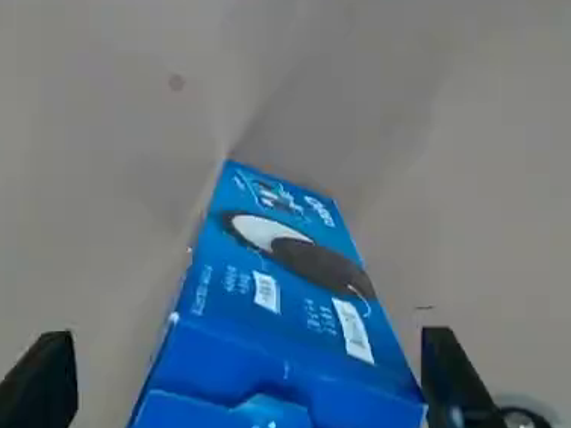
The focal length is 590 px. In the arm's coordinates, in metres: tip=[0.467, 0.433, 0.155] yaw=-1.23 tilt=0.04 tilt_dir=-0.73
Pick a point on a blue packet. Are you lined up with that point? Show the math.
Blue packet: at (277, 322)
Going straight down, the gripper lands at: (253, 333)
Offset right in the image ~ 0.007 m
Offset up in the image ~ 0.010 m
Image right, in the arm's axes = (cos(yaw), sin(yaw)) = (cos(-1.23), sin(-1.23)) = (0.334, -0.942)
Image up, in the arm's axes = (-sin(yaw), cos(yaw)) = (0.942, 0.334)
Move = offset right * image right + offset up * image up = 0.007 * (0.334, -0.942) + 0.010 * (0.942, 0.334) = (0.012, -0.003) m
Target = tip + move = (0.467, 0.433) + (0.012, -0.003) = (0.479, 0.430) m
Distance to move = sqrt(0.012**2 + (-0.003)**2) = 0.012 m
Lined up (within 0.02 m)? 0.012 < 0.02, so yes
